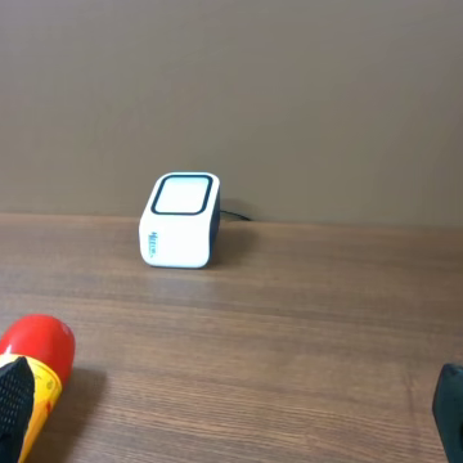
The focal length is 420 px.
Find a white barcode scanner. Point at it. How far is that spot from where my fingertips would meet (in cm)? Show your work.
Where the fingertips would meet: at (233, 383), depth ≈ 9.5 cm
White barcode scanner: at (181, 211), depth ≈ 52.4 cm
Ahead = object depth - fingertip depth = 52.4 - 9.5 = 42.9 cm
Right of the fingertips ≈ -6.5 cm
Down from the fingertips ≈ -5.8 cm
Total distance = sqrt(ahead^2 + right^2 + down^2) = sqrt(42.9^2 + (-6.5)^2 + (-5.8)^2) = 43.8 cm
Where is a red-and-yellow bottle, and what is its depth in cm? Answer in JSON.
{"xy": [39, 338], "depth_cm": 31.9}
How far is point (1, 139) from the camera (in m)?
0.68
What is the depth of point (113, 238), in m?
0.62
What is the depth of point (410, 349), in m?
0.37
